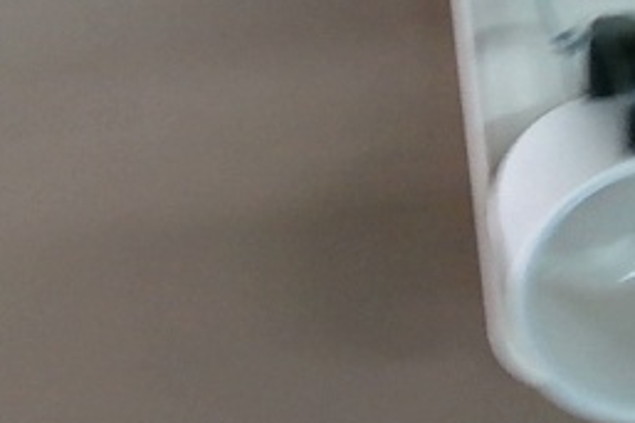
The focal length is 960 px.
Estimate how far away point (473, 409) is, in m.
0.419
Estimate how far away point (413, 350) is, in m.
0.409
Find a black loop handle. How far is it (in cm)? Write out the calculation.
Position in the image: (626, 58)
Endpoints: (625, 15), (633, 148)
Span in pixels = sqrt((633 - 625)^2 + (148 - 15)^2) = 133 px
Real span ≈ 4.4 cm
Distance = focal length * real span / span in pixels = 960 * 4.4 / 133 = 31.8 cm
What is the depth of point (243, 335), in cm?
41.0
